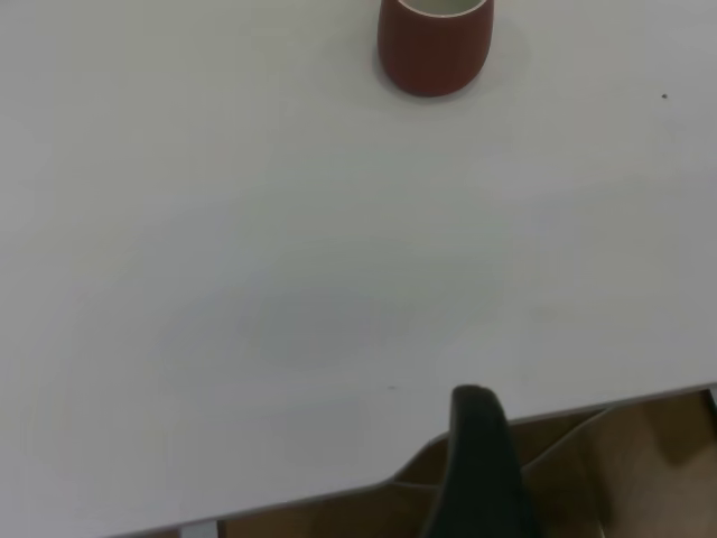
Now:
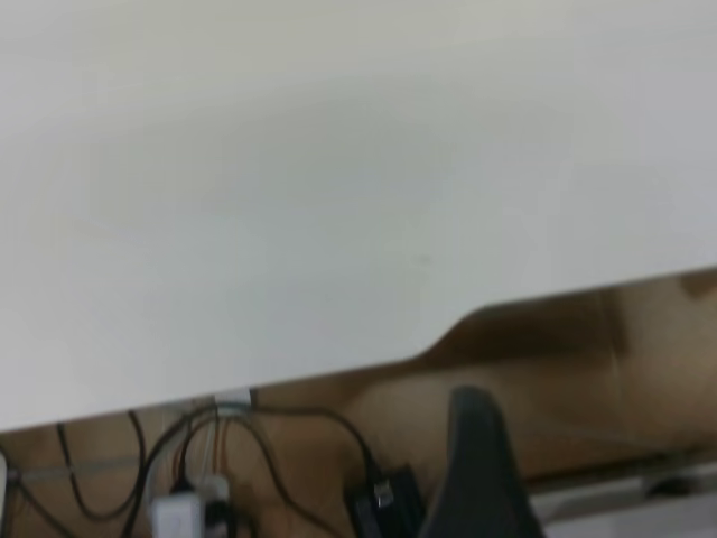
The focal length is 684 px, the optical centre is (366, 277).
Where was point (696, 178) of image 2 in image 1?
[634, 315]
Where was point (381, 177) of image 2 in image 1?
[351, 314]
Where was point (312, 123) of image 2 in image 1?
[289, 268]
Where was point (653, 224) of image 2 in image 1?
[600, 356]
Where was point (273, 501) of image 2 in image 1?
out of view
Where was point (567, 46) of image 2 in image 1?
[511, 205]
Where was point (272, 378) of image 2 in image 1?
[244, 507]
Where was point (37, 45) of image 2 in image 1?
[50, 205]
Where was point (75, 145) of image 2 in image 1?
[74, 289]
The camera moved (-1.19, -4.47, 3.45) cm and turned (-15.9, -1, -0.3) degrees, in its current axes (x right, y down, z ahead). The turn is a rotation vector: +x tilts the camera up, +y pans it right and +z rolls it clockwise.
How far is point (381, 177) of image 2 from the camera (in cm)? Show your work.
Same point in image 1: (351, 314)
Lens distortion: small
Without the rotation = (351, 314) rotated by (15.9, 1, 0.3) degrees = (363, 122)
Parallax in y = 122 − 177 = -55 px
Pixels from centre = 122 − 277 = -155 px
Depth = (focal length × move down − pixels from centre × move ahead) / parallax = (684 × (-4.47) − (-155) × 3.45) / (-55) = (-3057.48 − (-534.75)) / (-55) = -2522.73 / (-55) = 45.9 cm
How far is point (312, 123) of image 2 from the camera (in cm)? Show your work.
Same point in image 1: (289, 268)
Lens distortion: small
Without the rotation = (289, 268) rotated by (15.9, 1, 0.3) degrees = (299, 72)
Parallax in y = 72 − 123 = -51 px
Pixels from centre = 72 − 277 = -205 px
Depth = (focal length × move down − pixels from centre × move ahead) / parallax = (684 × (-4.47) − (-205) × 3.45) / (-51) = (-3057.48 − (-707.25)) / (-51) = -2350.23 / (-51) = 46.1 cm
